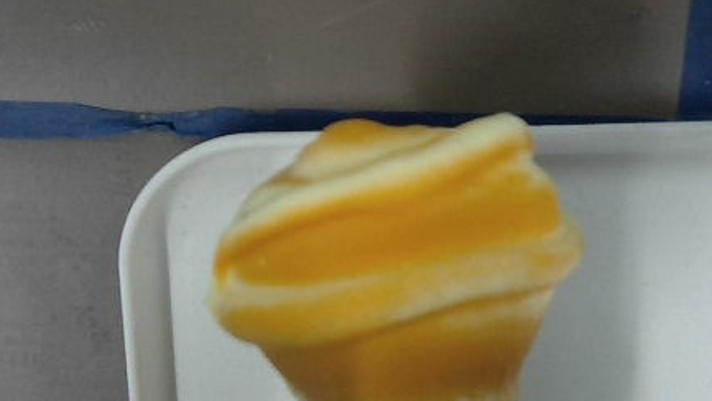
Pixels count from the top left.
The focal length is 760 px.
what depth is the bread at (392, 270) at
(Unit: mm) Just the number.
119

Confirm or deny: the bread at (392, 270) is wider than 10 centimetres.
No.

